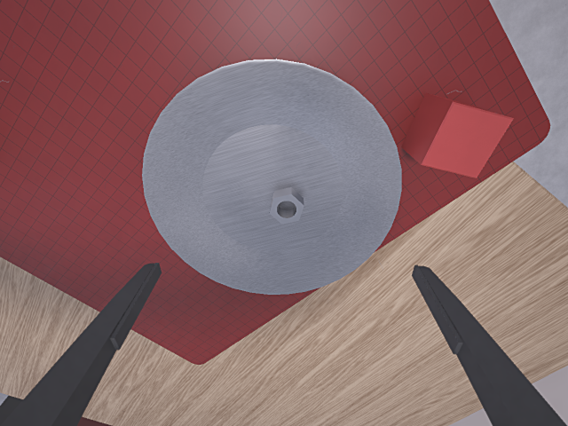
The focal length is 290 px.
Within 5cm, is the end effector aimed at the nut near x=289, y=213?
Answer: no
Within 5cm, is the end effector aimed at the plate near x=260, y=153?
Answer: yes
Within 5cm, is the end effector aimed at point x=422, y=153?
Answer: no
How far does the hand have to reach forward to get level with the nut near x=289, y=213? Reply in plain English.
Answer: The remaining forward travel before the fingers are even with the nut near x=289, y=213 is 173mm.
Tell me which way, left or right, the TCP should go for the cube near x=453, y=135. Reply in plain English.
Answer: Horizontally, the cube near x=453, y=135 is offset from the gripper to the right.
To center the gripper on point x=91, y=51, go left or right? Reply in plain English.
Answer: For alignment with point x=91, y=51, the direction of travel is left.
